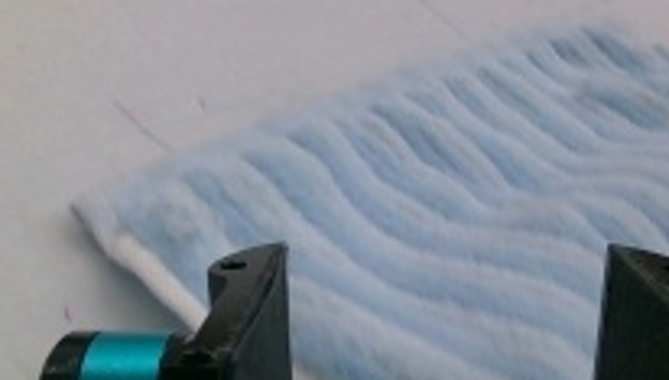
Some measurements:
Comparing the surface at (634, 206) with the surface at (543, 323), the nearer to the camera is the surface at (543, 323).
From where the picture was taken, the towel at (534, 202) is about 20 centimetres away.
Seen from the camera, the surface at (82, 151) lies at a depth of 18 centimetres.
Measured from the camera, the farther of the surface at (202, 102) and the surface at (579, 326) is the surface at (202, 102).
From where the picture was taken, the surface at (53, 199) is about 17 centimetres away.
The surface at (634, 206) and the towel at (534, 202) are 3 centimetres apart.
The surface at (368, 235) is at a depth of 19 centimetres.
